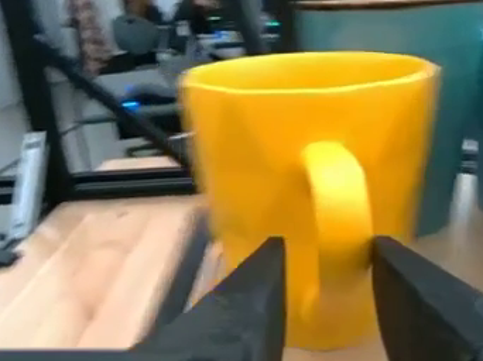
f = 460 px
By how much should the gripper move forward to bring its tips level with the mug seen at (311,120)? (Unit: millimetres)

32

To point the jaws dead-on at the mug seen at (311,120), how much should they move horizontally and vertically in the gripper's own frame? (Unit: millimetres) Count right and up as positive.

[-4, 24]

